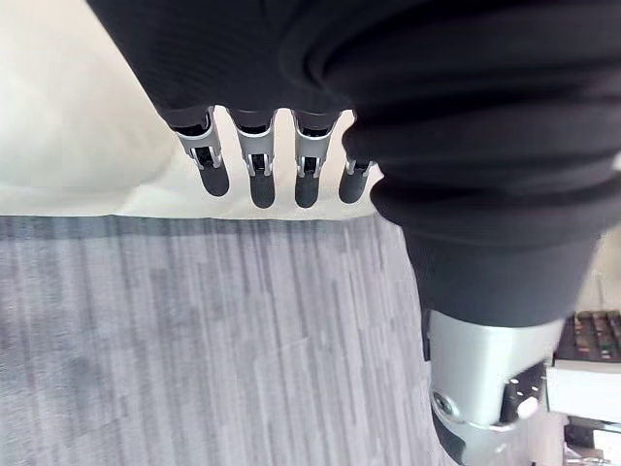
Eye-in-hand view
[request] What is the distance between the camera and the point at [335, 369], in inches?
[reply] 37.2 in.
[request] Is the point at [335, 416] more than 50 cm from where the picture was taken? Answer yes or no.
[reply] Yes.
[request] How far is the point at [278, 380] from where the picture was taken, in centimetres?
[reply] The depth is 79.5 cm.
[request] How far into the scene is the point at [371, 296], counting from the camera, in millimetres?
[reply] Maybe 1147 mm.
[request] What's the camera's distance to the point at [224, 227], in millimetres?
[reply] It's roughly 759 mm from the lens.
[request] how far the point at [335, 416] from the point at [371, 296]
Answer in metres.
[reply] approx 0.431 m
